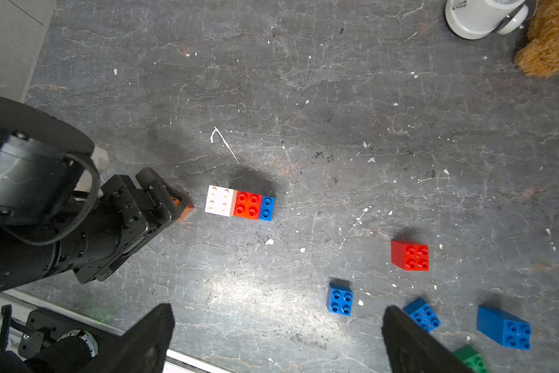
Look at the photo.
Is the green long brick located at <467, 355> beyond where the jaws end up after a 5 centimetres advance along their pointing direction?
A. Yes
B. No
A
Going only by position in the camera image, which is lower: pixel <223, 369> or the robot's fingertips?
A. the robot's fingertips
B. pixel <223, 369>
B
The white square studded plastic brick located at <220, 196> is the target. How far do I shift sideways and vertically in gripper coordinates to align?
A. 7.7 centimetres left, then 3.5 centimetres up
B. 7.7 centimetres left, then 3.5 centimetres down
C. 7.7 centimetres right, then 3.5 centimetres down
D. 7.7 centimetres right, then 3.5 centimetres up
B
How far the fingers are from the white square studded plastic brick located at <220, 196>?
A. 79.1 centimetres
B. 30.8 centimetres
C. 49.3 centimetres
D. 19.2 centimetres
D
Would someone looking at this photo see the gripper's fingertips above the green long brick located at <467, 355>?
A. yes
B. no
A
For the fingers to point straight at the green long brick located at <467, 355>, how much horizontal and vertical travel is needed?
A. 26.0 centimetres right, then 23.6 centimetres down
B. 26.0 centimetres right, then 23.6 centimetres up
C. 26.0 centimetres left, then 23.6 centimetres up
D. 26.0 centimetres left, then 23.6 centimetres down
A
